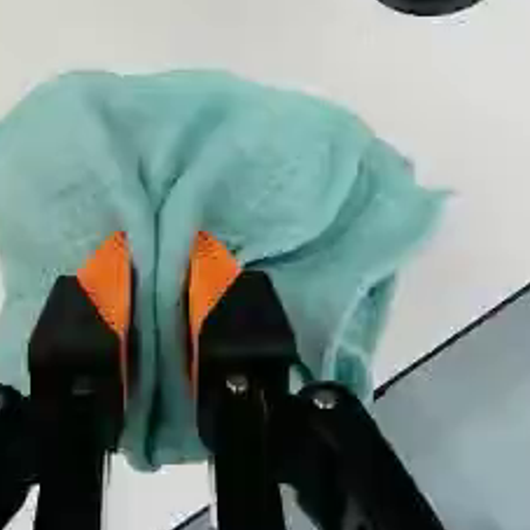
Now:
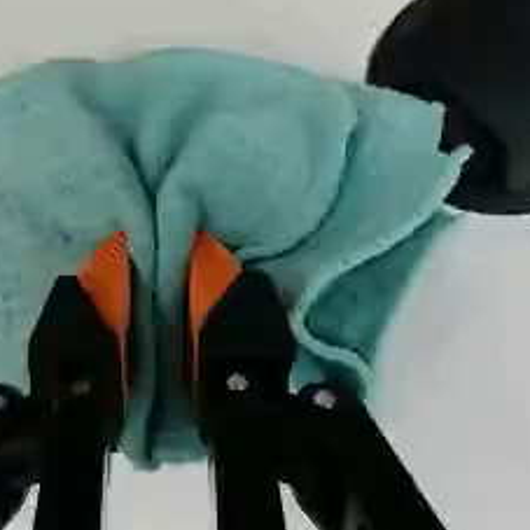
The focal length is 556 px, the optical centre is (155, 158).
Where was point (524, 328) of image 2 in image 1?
[440, 76]
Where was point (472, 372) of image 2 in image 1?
[409, 100]
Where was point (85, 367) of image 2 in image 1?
on the gripper
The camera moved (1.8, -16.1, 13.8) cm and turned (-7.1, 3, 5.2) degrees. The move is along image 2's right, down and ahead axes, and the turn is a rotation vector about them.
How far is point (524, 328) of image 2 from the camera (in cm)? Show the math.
Same point in image 1: (440, 76)
Lens distortion: small
Corrected for the turn = (440, 76) rotated by (7.1, -3, -5.2) degrees = (400, -18)
Shift in y = -18 − 328 = -346 px
Pixels from centre = -18 − 158 = -176 px
Depth = (focal length × move down − pixels from centre × move ahead) / shift = (556 × (-16.1) − (-176) × 13.8) / (-346) = (-8951.6 − (-2428.8)) / (-346) = -6522.8 / (-346) = 18.9 cm
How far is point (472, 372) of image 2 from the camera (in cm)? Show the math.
Same point in image 1: (409, 100)
Lens distortion: small
Corrected for the turn = (409, 100) rotated by (7.1, -3, -5.2) degrees = (371, 9)
Shift in y = 9 − 372 = -363 px
Pixels from centre = 9 − 158 = -149 px
Depth = (focal length × move down − pixels from centre × move ahead) / shift = (556 × (-16.1) − (-149) × 13.8) / (-363) = (-8951.6 − (-2056.2)) / (-363) = -6895.4 / (-363) = 19.0 cm
